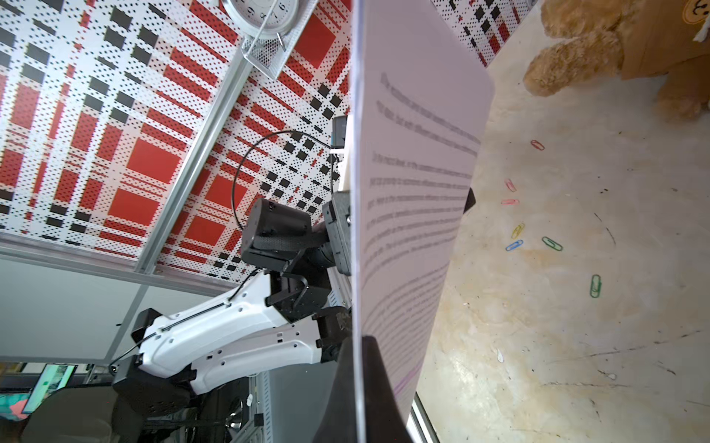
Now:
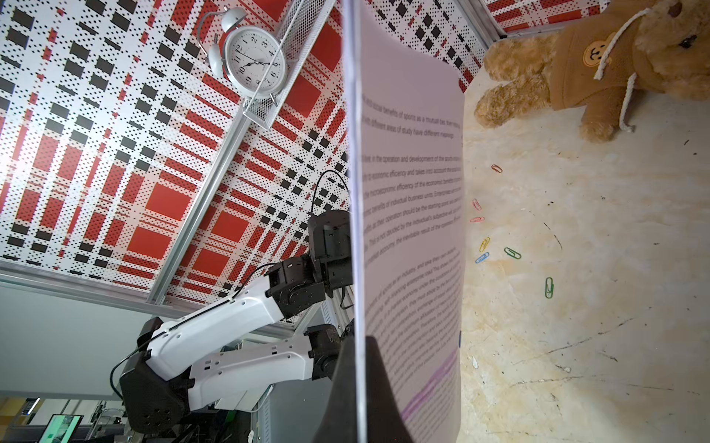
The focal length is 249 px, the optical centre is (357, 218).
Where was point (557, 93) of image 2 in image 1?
[634, 58]
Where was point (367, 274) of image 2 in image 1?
moved
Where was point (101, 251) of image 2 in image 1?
[77, 215]
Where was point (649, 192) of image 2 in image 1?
out of view
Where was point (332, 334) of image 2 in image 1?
[342, 320]
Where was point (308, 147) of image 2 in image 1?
[317, 106]
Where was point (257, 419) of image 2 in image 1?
[256, 384]
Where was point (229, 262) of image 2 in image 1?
[225, 231]
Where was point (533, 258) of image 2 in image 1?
[577, 251]
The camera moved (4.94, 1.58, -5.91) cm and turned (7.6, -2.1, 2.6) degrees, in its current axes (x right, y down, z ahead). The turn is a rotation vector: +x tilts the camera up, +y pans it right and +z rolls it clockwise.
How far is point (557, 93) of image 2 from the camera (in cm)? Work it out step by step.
Same point in image 1: (634, 58)
Lens distortion: small, but non-square pixels can throw off triangulation
Depth ~ 39.2 cm
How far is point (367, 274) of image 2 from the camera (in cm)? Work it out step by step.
Same point in image 1: it moved, so can't triangulate
Depth ~ 7.7 cm
